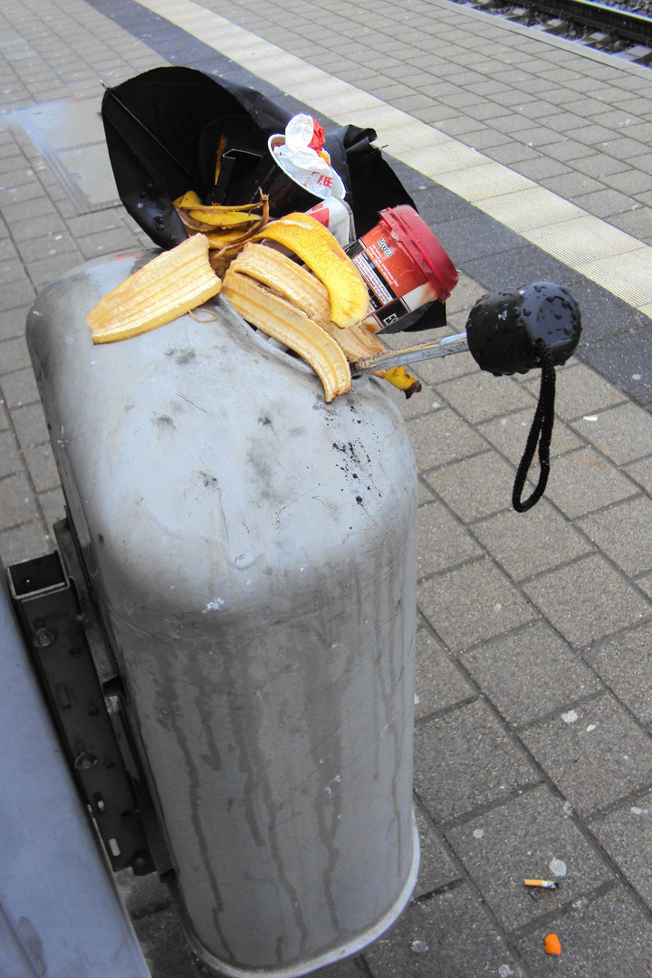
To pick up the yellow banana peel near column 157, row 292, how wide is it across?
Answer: 0.051 m
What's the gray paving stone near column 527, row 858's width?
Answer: 0.185 m
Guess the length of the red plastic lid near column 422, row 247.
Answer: 0.092 m
